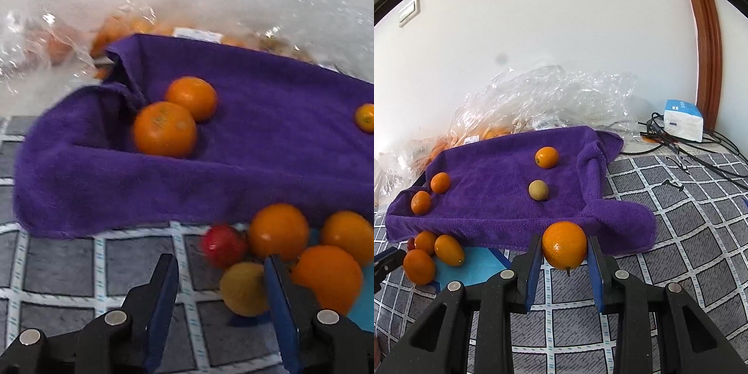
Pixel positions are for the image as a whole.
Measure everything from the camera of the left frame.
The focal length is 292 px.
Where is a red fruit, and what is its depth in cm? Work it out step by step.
Pixel: (224, 246)
Edges: (205, 257), (242, 234)
Size in the image = sqrt((242 - 205)^2 + (257 - 234)^2) = 44 px
True size ≈ 2.2 cm
Depth = focal length * true size / size in the image = 292 * 2.2 / 44 = 14.6 cm
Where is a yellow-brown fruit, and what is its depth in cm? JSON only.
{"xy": [243, 288], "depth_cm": 12.1}
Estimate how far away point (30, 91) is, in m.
0.196
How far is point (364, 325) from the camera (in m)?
0.138
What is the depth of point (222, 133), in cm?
22.3
